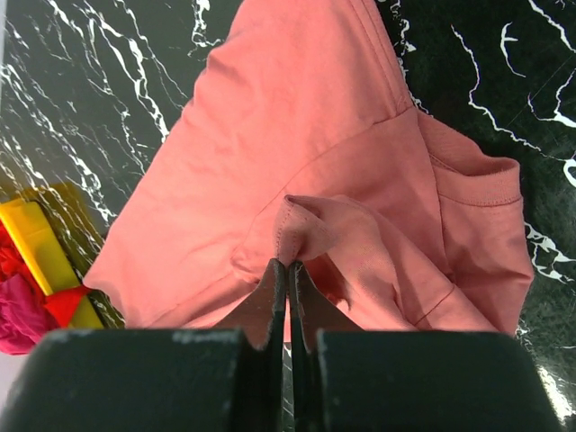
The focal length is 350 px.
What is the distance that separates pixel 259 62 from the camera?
0.24 metres

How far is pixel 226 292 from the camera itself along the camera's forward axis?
0.40 meters

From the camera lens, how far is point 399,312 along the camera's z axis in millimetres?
202

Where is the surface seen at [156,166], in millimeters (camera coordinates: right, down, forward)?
(-143, -57, 370)

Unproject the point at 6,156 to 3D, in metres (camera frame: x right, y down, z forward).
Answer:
(-0.498, -0.111, 0.609)

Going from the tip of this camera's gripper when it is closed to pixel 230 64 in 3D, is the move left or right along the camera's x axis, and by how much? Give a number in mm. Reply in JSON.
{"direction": "left", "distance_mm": 41}

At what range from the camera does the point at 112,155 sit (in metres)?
0.42

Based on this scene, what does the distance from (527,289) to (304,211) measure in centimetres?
15.7

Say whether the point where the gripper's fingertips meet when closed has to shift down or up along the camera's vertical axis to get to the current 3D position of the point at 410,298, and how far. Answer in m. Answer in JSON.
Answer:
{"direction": "down", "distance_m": 0.028}

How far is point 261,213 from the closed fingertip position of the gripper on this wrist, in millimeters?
164

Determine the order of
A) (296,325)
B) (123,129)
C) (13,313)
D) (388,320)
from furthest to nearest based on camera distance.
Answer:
(13,313)
(123,129)
(388,320)
(296,325)

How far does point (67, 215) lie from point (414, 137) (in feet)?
1.90

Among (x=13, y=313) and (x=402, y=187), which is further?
(x=13, y=313)

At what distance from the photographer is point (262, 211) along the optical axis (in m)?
0.31

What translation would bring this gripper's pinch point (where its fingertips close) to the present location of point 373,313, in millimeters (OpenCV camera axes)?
(48, 34, 50)

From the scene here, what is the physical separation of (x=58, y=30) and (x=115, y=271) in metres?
0.33

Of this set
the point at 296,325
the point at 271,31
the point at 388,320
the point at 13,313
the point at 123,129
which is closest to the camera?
the point at 296,325

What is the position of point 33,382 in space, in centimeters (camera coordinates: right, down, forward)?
(-2.3, 1.5, 3.1)

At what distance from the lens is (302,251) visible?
0.15 meters

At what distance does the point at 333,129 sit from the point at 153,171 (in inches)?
9.05

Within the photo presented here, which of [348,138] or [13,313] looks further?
[13,313]

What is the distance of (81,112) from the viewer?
418 mm

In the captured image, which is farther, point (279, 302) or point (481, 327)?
point (481, 327)

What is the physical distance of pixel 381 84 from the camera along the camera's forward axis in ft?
0.66

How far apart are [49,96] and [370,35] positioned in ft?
1.44

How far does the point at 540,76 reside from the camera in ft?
0.57

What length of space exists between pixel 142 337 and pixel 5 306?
2.518 feet
